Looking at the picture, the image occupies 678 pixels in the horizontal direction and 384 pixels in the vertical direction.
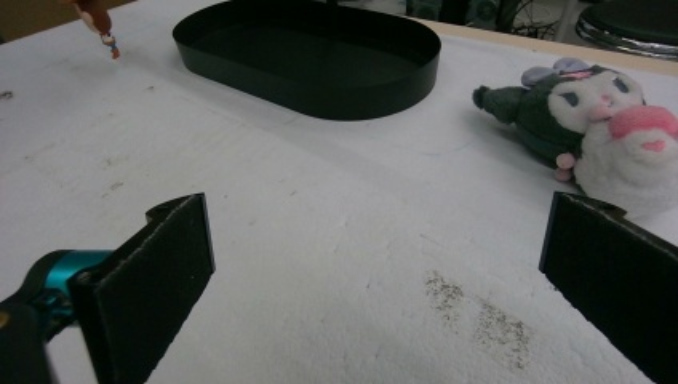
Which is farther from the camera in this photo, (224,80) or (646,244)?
(224,80)

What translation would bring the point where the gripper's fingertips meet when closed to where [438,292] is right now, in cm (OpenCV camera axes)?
(4.0, 4.2, 5.5)

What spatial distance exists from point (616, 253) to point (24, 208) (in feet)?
1.015

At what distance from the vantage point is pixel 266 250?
0.630 ft

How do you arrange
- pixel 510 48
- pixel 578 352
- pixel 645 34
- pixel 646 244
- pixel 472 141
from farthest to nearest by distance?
1. pixel 645 34
2. pixel 510 48
3. pixel 472 141
4. pixel 578 352
5. pixel 646 244

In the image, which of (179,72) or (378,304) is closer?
(378,304)

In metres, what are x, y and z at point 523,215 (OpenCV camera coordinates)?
(0.106, 0.014, 0.198)

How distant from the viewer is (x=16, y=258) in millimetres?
200

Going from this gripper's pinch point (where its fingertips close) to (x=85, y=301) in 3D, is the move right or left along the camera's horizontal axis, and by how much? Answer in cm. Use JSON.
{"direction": "left", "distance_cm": 4.8}

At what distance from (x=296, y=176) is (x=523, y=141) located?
16.1 centimetres

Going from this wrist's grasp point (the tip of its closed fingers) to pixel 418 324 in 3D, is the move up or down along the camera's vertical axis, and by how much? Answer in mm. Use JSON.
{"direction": "down", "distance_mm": 53}

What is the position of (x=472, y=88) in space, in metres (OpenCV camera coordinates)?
(0.115, -0.088, 0.298)

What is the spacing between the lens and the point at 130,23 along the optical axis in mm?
490

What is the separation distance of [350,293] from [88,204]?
18.6 cm

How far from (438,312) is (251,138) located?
18.4 centimetres

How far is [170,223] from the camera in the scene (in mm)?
73

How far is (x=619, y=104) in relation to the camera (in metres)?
0.190

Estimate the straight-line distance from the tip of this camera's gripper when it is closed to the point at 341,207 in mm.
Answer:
100

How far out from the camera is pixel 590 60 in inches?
14.10

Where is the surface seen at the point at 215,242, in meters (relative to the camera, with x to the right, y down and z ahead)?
(-0.071, 0.029, 0.199)

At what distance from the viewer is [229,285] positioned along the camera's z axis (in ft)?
0.583

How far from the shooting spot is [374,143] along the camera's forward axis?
25.4 centimetres

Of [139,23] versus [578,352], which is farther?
[139,23]

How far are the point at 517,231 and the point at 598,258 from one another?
12.3cm

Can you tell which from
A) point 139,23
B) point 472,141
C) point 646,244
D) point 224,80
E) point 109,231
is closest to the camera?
point 646,244

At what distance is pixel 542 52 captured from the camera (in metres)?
0.340
